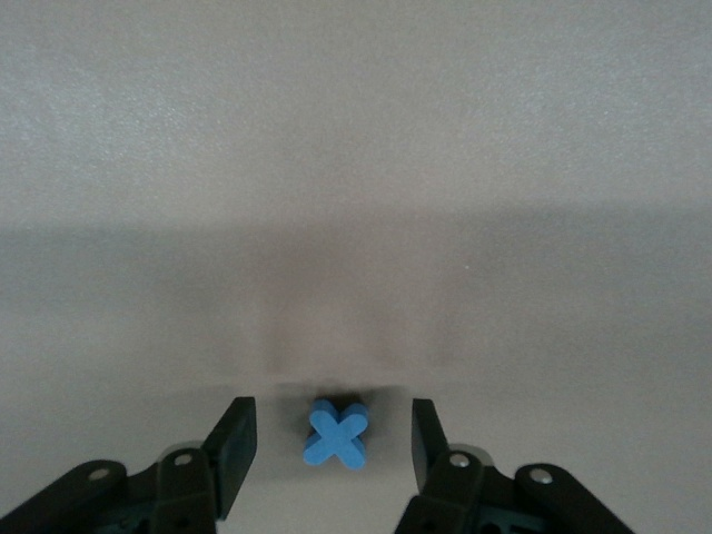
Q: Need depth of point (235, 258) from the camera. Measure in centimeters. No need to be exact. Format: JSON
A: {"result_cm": 16}
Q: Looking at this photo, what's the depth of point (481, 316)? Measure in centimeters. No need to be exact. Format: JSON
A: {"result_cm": 16}
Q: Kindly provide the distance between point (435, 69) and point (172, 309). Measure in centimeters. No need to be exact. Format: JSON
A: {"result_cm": 13}
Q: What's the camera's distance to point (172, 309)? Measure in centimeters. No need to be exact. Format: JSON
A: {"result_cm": 16}
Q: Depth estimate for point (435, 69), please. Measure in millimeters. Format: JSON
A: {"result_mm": 145}
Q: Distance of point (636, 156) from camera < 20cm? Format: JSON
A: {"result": true}
